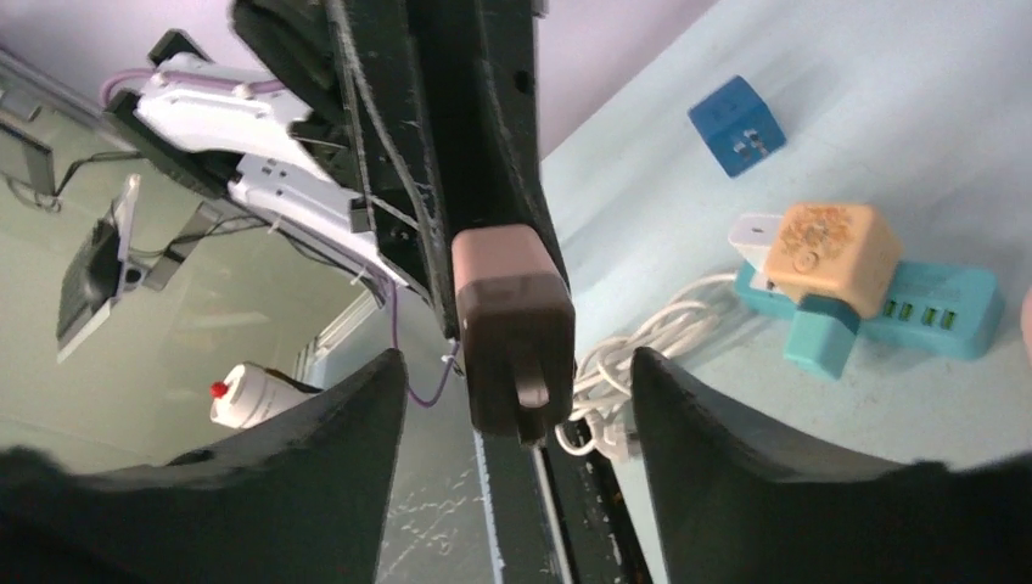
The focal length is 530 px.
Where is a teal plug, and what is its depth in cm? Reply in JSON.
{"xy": [825, 321], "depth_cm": 31.8}
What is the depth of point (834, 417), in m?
0.35
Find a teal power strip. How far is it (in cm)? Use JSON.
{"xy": [943, 298], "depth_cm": 31.5}
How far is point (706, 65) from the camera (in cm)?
63.7
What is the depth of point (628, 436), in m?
0.44
